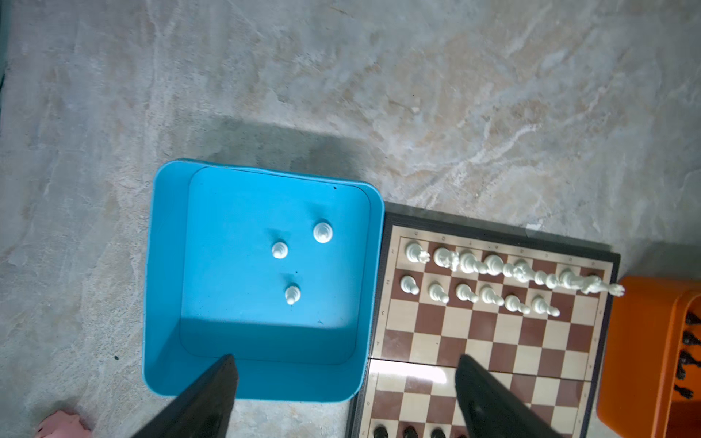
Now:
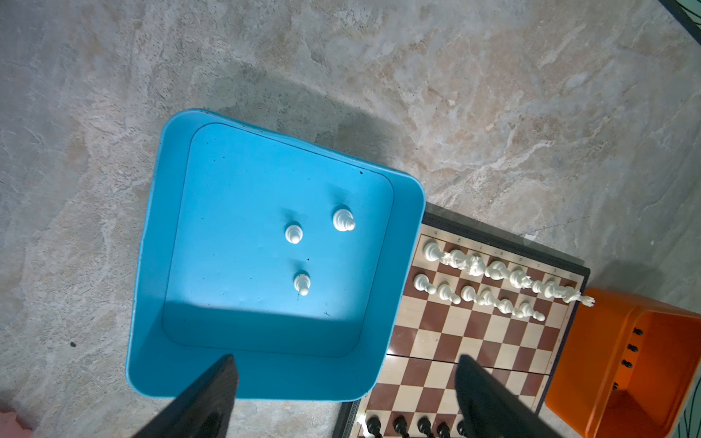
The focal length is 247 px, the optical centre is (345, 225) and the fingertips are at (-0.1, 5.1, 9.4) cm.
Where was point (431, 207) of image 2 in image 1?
[411, 209]
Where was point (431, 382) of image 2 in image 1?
[439, 389]
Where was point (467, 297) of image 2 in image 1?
[462, 296]
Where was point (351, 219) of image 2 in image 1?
[329, 230]
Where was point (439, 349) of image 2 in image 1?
[441, 353]
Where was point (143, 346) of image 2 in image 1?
[159, 356]
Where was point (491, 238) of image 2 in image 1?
[483, 232]
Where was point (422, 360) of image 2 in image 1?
[424, 366]
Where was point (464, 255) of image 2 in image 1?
[451, 253]
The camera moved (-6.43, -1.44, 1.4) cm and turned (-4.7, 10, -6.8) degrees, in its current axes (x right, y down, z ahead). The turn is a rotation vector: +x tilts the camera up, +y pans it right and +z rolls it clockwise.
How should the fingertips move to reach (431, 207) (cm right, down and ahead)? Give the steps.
Match in image 1: (411, 209)
Lens distortion: small
With the camera's turn undone = (411, 209) rotated by (4.7, -10, 6.8) degrees = (369, 195)
Shift in x = 369 - 431 = -62 px
Pixels from centre = 369 - 345 = 24 px
Depth = (focal length * move right - pixels from centre * move ahead) / shift = (247 * (-6.43) - 24 * 1.4) / (-62) = (-1588.21 - 33.6) / (-62) = -1621.81 / (-62) = 26.2 cm
Right of the camera = (x - centre x) * depth / focal length = (431 - 345) * 26.2 / 247 = 9.1 cm
Down from the camera = (y - centre y) * depth / focal length = (207 - 225) * 26.2 / 247 = -1.9 cm
From the fingertips = (right, down, depth) - fingertips = (9.1, -1.9, 26.2) - (-0.1, 5.1, 9.4) = (9.2, -7.0, 16.8) cm
Would closing now pinch that exact spot? no
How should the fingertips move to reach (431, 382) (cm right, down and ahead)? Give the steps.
Match in image 1: (439, 389)
Lens distortion: small
With the camera's turn undone = (439, 389) rotated by (4.7, -10, 6.8) degrees = (372, 362)
Shift in x = 372 - 431 = -59 px
Pixels from centre = 372 - 345 = 27 px
Depth = (focal length * move right - pixels from centre * move ahead) / shift = (247 * (-6.43) - 27 * 1.4) / (-59) = (-1588.21 - 37.8) / (-59) = -1626.01 / (-59) = 27.6 cm
Right of the camera ~ 9.6 cm
Down from the camera ~ 16.4 cm
From the fingertips = (right, down, depth) - fingertips = (9.6, 16.4, 27.6) - (-0.1, 5.1, 9.4) = (9.7, 11.3, 18.2) cm
Would closing now pinch that exact spot? no
